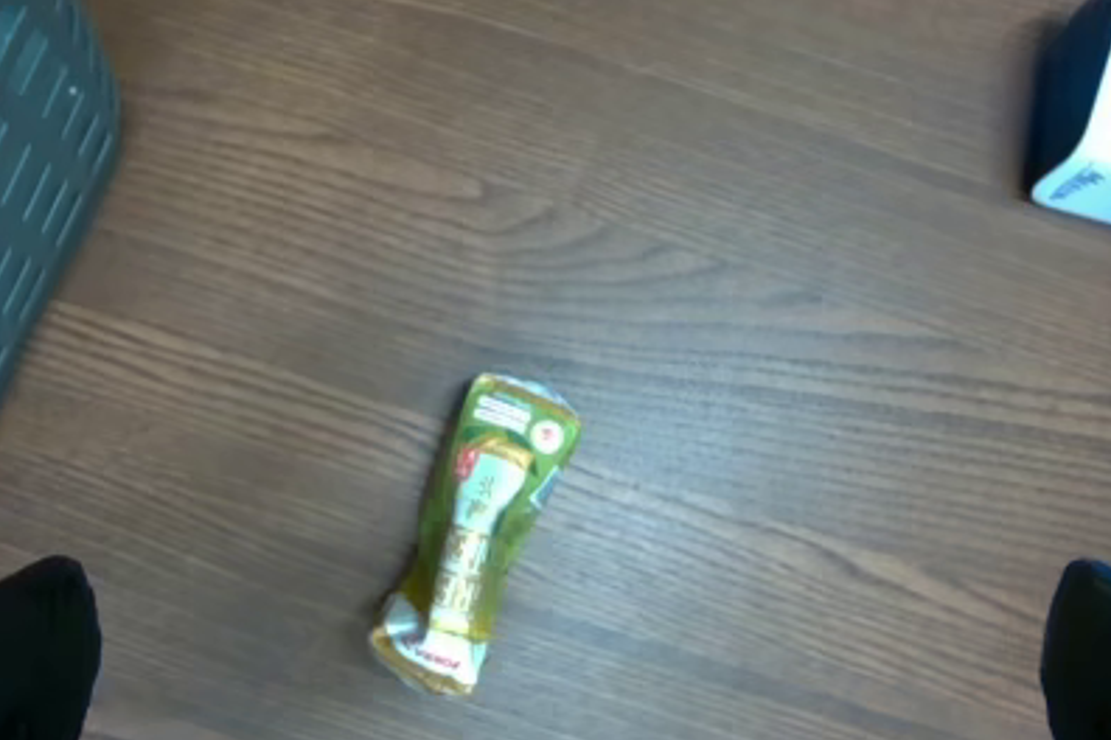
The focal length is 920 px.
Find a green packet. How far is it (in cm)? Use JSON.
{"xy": [512, 444], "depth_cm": 39.7}
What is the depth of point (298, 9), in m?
0.482
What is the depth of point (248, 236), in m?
0.453
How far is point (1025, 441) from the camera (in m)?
0.478
